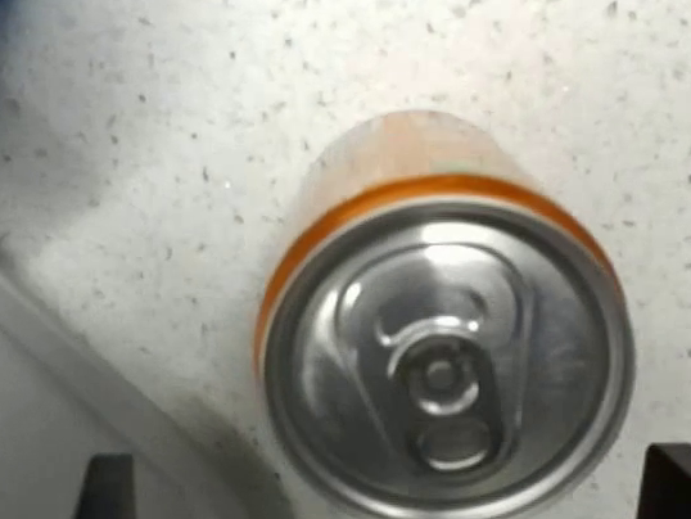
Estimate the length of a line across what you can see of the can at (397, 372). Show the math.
Actual size ≈ 5.5 cm
Opposite edges: (301, 473), (558, 205)
Apparent size = √((558 - 301)² + (473 - 205)²) = 371 px
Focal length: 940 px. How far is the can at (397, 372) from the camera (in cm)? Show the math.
Distance = focal length · actual size / apparent size = 940 · 5.5 / 371 = 13.9 cm
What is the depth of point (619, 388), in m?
0.135
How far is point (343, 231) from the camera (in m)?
0.132
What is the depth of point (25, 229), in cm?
24.7
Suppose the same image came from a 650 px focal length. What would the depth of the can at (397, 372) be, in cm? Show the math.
Distance = focal length · actual size / apparent size = 650 · 5.5 / 371 = 9.6 cm
